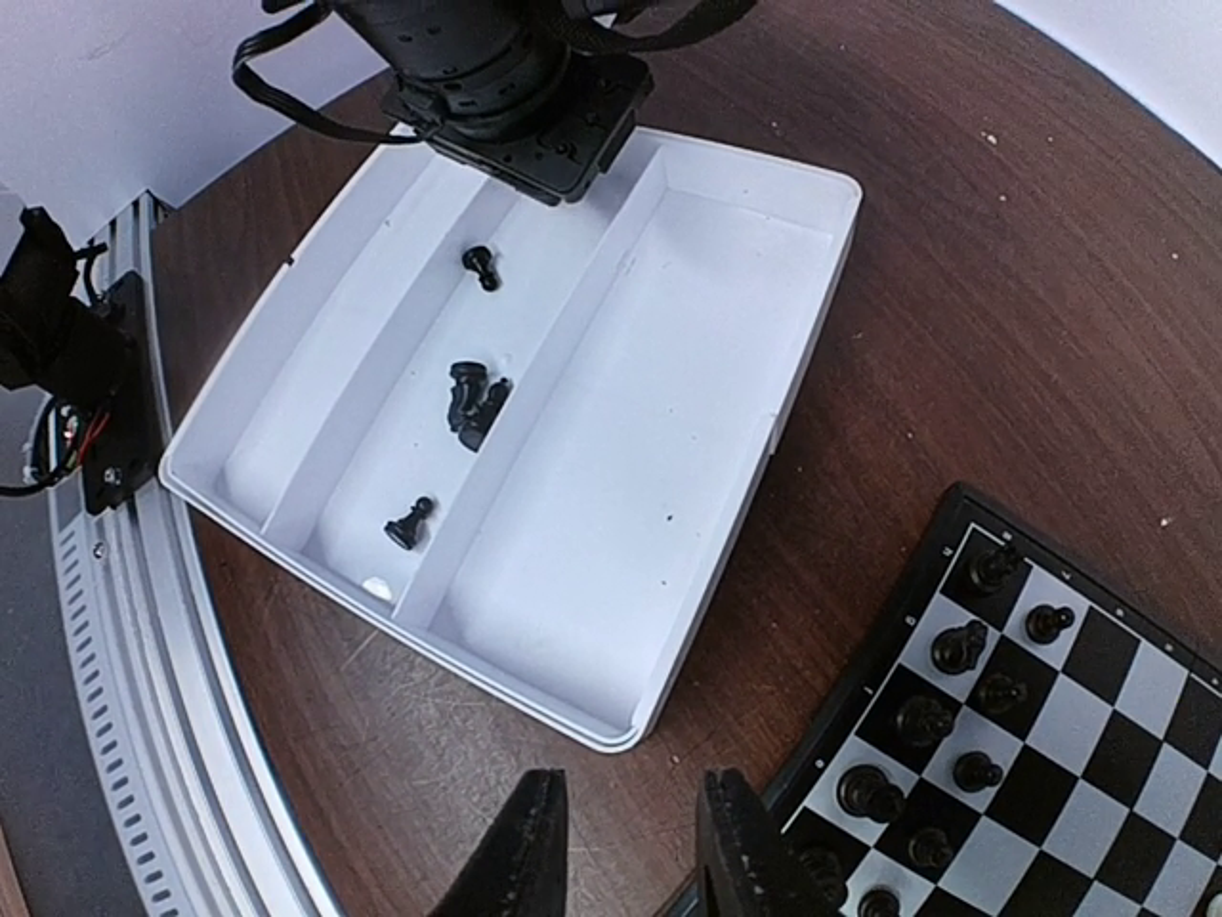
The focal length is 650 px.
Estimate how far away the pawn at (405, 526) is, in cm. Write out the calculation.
Actual span ≈ 2.3 cm
Endpoints: (397, 543), (420, 497)
Apparent span = √((420 - 397)² + (543 - 497)²) = 51 px
Distance from the camera = focal length · actual span / apparent span = 650 · 2.3 / 51 = 29.3 cm
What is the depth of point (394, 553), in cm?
27.9
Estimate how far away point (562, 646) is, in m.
0.252
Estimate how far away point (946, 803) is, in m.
0.194
